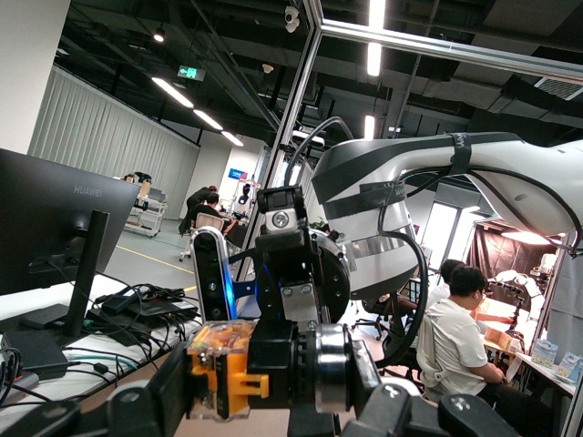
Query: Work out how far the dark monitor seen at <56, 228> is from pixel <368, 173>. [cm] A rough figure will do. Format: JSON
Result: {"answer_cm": 82}
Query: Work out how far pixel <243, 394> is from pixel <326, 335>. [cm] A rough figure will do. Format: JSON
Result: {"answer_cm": 4}
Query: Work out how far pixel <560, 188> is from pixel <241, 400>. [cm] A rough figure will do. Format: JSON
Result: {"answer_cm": 39}
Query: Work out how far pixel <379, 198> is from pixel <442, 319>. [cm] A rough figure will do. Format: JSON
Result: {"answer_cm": 215}
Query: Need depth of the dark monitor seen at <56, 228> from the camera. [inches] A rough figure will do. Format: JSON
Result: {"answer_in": 34}
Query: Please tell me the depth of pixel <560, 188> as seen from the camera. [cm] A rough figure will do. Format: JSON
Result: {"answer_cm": 37}
